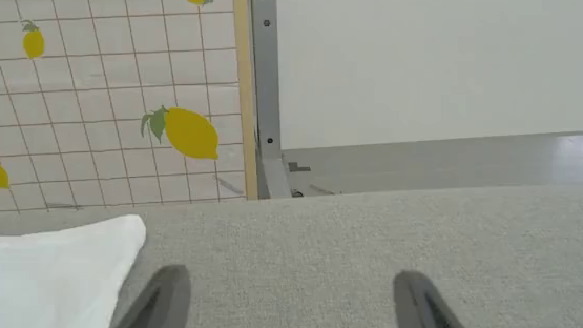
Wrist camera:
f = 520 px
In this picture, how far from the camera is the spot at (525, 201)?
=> About 36.1 centimeters from the camera.
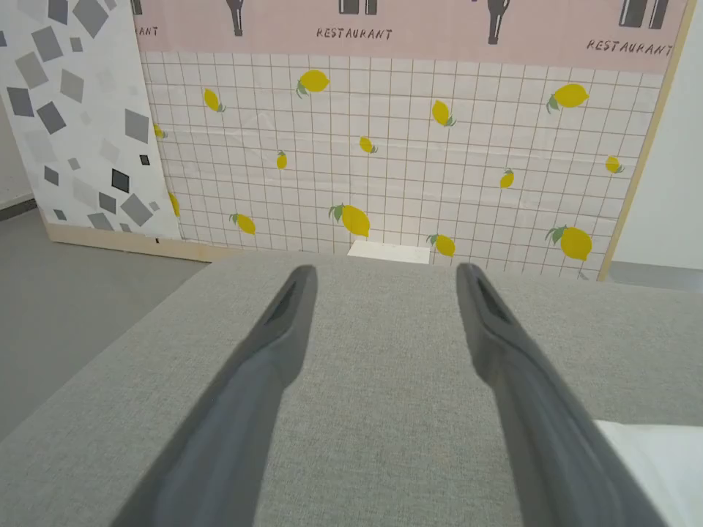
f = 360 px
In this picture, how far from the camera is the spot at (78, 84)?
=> About 101.3 centimeters from the camera.
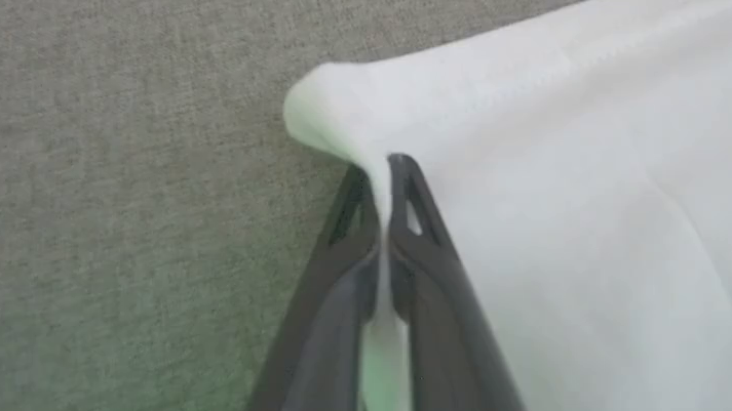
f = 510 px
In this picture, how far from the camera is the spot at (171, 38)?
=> About 11.7 centimeters from the camera.
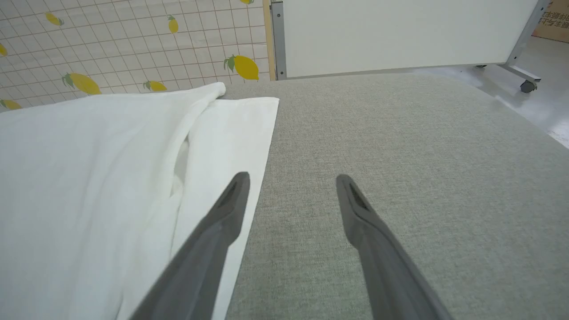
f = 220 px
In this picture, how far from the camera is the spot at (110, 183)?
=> About 15.8 centimeters from the camera.
